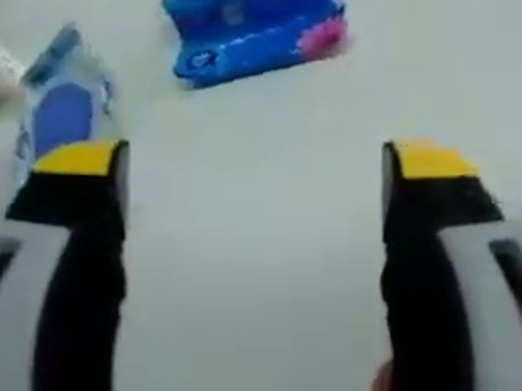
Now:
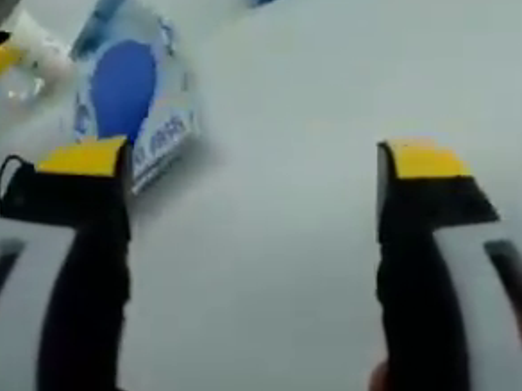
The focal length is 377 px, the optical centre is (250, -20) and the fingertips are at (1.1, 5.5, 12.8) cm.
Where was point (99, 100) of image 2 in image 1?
[39, 134]
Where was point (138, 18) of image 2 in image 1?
[86, 66]
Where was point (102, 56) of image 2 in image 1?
[49, 92]
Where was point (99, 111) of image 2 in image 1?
[38, 143]
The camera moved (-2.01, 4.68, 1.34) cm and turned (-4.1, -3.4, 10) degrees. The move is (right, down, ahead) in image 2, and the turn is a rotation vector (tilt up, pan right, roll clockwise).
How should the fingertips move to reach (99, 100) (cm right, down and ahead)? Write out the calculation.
In image 1: (39, 134)
Lens distortion: too large to triangulate
Depth by eye ≈ 29.3 cm
Right of the camera ≈ -12.9 cm
Down from the camera ≈ 10.3 cm
From the fingertips = (right, down, depth) − fingertips = (-12.9, 10.3, 29.3) − (1.1, 5.5, 12.8) = (-14.0, 4.8, 16.5) cm
Is that point where the fingertips would close? no
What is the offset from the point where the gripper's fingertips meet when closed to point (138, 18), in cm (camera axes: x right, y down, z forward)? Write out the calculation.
In image 1: (86, 66)
Lens distortion: too large to triangulate
Depth by eye ≈ 31.9 cm
Right of the camera ≈ -9.8 cm
Down from the camera ≈ 3.3 cm
From the fingertips = (right, down, depth) − fingertips = (-9.8, 3.3, 31.9) − (1.1, 5.5, 12.8) = (-10.9, -2.2, 19.1) cm
Is that point where the fingertips would close? no
